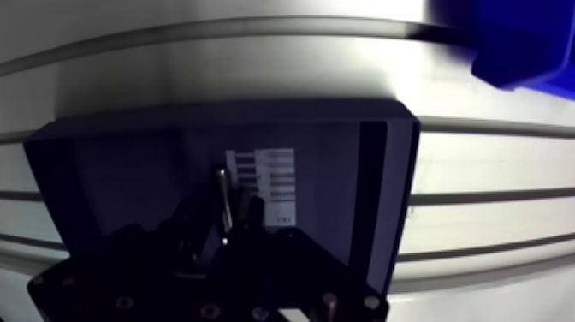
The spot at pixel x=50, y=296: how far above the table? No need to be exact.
It's 11 centimetres up.

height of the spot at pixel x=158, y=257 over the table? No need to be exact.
It's 8 centimetres up.

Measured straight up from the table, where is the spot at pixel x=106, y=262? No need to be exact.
It's 8 centimetres up.

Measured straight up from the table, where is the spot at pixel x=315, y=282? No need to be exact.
It's 9 centimetres up.

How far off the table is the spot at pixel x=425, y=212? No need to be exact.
It's 0 centimetres up.

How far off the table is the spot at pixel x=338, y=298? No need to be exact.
Its height is 10 centimetres.

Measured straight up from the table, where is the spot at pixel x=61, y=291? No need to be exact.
Its height is 10 centimetres.

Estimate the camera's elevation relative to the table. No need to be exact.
The camera is at 16 centimetres.

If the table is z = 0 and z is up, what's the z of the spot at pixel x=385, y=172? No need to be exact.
It's 3 centimetres up.

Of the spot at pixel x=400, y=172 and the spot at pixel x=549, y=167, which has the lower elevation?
The spot at pixel x=549, y=167 is lower.

